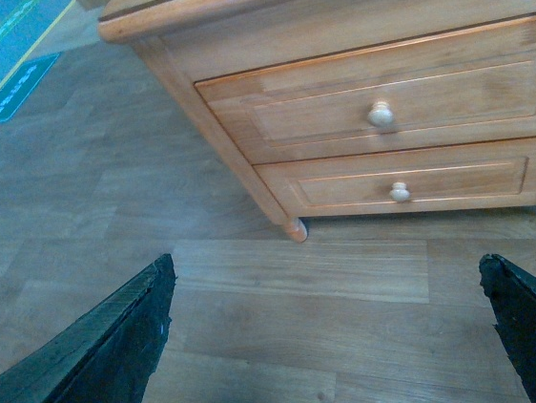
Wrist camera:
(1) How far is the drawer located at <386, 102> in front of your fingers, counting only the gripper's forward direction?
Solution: 30.1 centimeters
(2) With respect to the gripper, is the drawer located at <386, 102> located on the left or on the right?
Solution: right
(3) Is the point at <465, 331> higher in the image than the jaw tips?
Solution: no
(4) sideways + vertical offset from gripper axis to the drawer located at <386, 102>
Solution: 8.9 centimeters right, 5.9 centimeters down
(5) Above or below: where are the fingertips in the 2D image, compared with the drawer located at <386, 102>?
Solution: below
